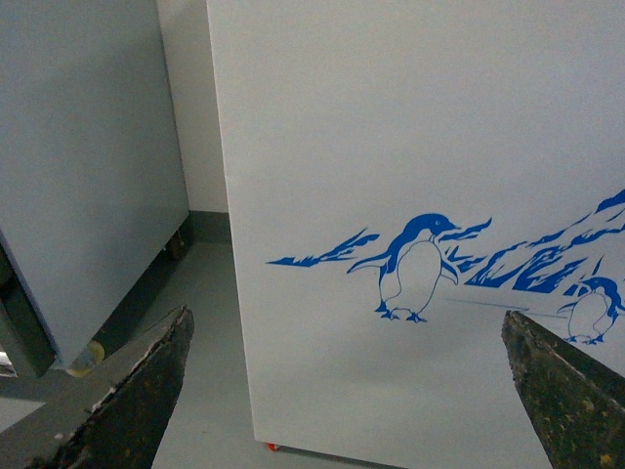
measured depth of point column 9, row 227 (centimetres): 51.7
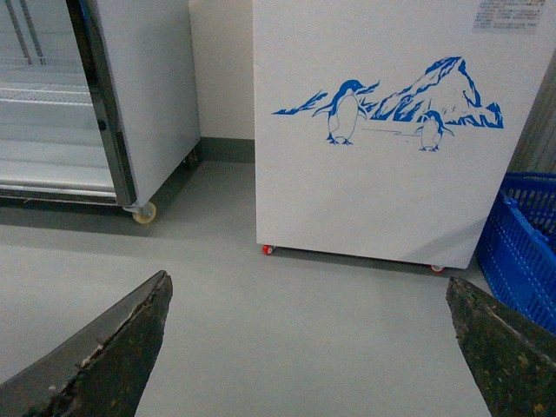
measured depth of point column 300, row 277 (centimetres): 86.0
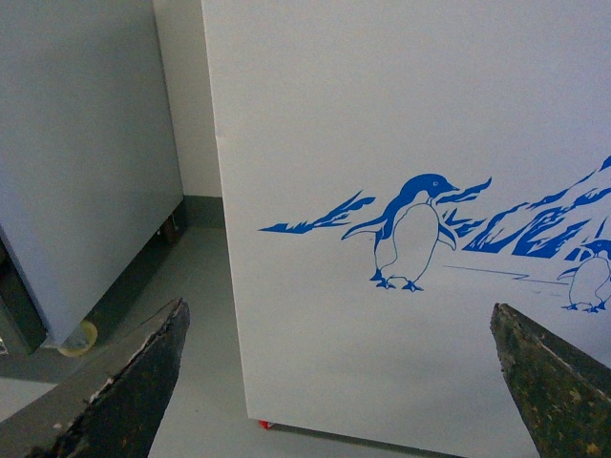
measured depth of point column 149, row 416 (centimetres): 8.1
